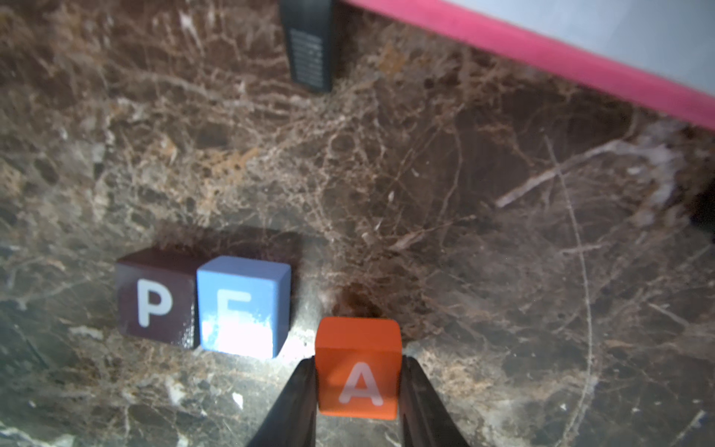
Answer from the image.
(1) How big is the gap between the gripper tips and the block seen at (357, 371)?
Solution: 1.3 cm
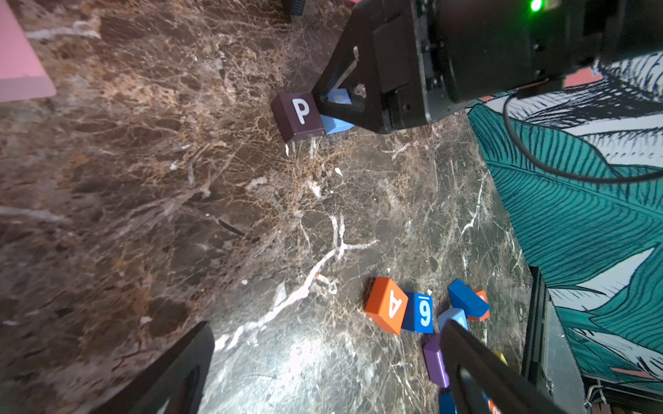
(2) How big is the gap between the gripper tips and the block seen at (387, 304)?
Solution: 10.2 cm
